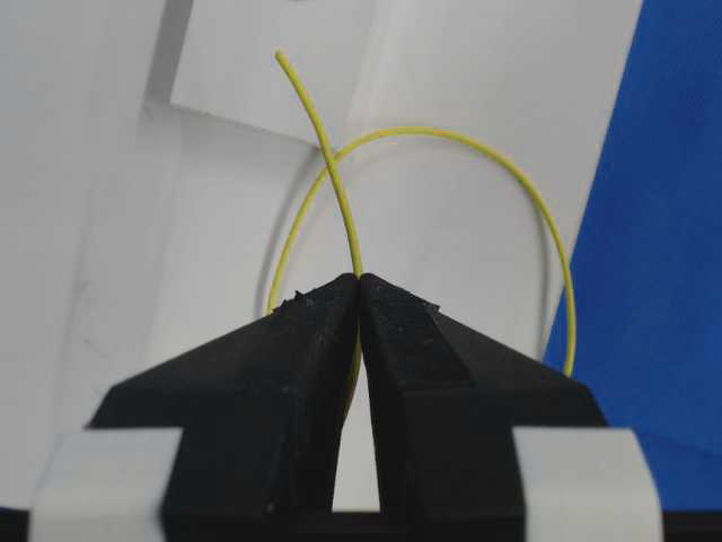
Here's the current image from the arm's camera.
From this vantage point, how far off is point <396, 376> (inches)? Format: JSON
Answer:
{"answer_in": 3.4}
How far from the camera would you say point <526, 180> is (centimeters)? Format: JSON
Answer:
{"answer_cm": 25.8}
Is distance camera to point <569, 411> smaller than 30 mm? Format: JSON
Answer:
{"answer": false}
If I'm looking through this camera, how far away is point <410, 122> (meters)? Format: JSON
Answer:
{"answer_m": 0.256}
